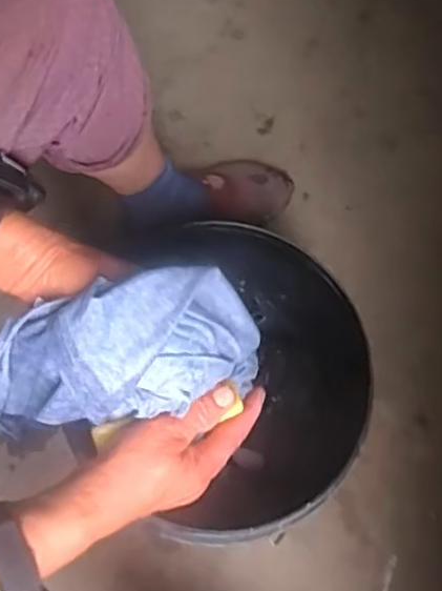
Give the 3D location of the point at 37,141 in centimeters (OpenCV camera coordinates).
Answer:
(-14.0, -11.7, 48.1)

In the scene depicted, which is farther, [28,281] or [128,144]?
[128,144]

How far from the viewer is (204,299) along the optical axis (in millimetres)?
430

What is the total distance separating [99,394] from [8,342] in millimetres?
74

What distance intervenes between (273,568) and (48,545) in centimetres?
41.0

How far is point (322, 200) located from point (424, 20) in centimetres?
38.4

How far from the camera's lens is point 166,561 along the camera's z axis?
0.756 meters

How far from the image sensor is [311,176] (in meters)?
0.912

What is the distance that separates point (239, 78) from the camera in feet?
3.090

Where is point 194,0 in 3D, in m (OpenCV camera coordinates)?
(-0.041, -0.474, 0.992)

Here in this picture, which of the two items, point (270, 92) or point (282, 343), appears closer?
point (282, 343)

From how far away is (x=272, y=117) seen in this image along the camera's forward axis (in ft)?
3.059

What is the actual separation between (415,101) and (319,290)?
41.2 cm

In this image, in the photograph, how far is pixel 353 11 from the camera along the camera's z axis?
1.018 metres

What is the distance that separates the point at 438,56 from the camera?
3.264ft

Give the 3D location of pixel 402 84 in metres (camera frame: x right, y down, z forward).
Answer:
(0.274, -0.318, 0.967)

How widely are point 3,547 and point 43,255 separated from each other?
166mm

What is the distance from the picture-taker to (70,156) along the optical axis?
570 millimetres

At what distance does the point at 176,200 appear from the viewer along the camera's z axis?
0.791 m

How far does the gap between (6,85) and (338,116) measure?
0.618 meters

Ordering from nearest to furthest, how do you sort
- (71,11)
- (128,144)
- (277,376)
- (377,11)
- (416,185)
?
(71,11)
(128,144)
(277,376)
(416,185)
(377,11)

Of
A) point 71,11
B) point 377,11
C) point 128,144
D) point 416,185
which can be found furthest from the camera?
point 377,11

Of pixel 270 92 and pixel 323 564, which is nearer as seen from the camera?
pixel 323 564
